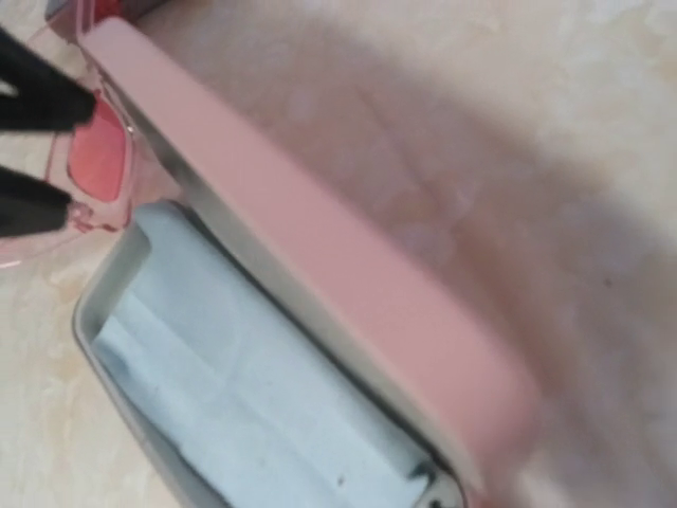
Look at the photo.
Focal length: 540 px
the spot at [257, 443] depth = 0.16 meters
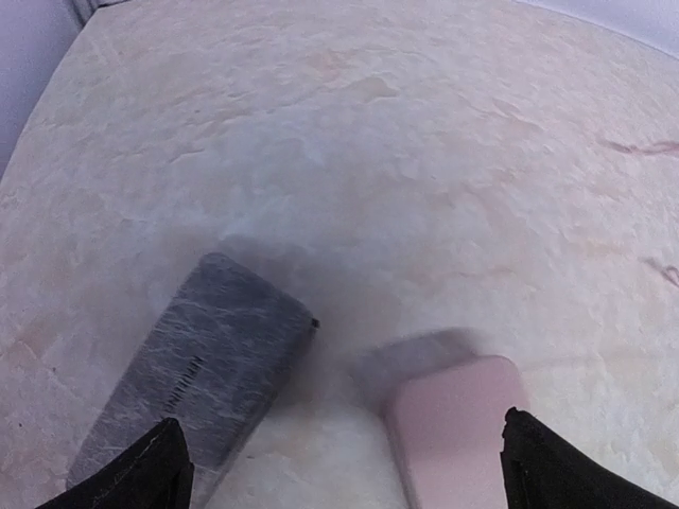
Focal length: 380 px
the spot at [530, 303] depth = 0.21 meters
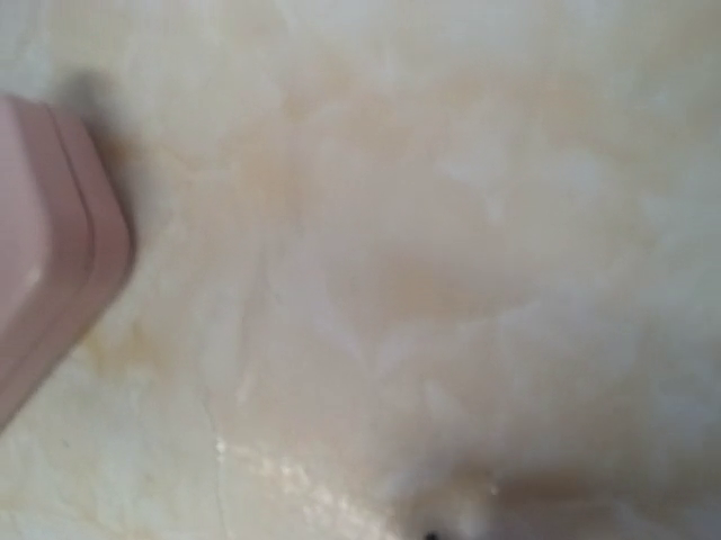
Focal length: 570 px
the spot at [381, 258] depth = 0.12 meters
